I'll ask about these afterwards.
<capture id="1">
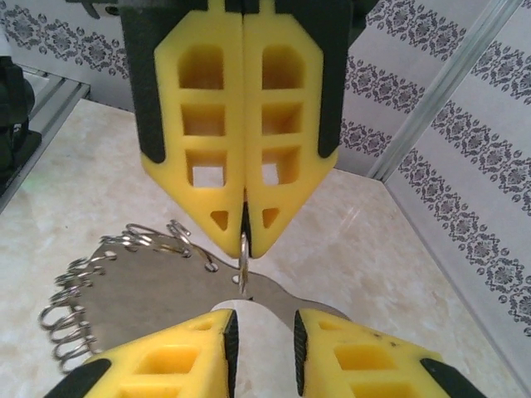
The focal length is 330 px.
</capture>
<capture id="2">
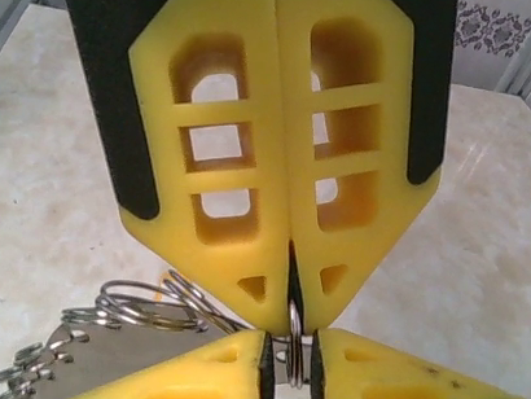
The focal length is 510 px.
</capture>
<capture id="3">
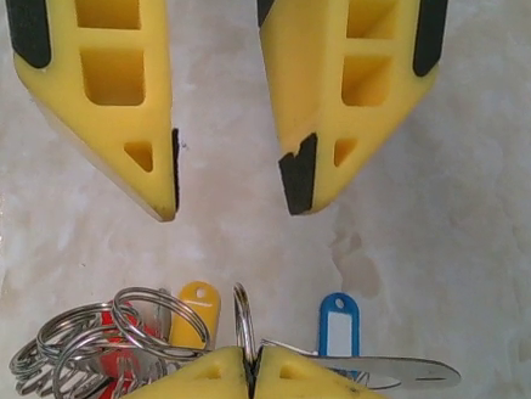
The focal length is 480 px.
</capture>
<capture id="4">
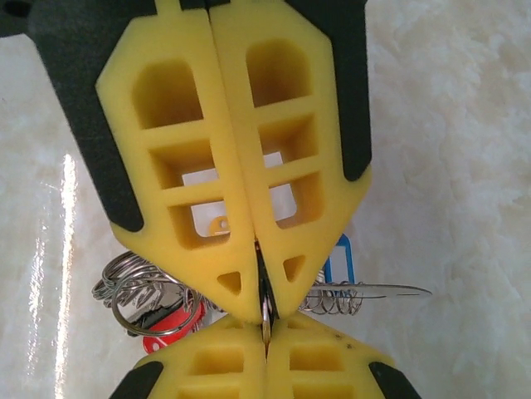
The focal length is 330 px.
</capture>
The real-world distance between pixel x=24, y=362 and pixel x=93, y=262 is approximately 6.9 cm.
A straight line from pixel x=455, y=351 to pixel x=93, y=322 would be 26.3 cm long.
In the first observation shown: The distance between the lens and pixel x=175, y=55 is 7.3 cm.
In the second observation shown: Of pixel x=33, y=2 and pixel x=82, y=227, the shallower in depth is pixel x=82, y=227.
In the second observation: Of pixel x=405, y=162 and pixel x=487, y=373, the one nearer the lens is pixel x=405, y=162.
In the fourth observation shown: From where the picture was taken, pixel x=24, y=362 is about 19.9 cm away.
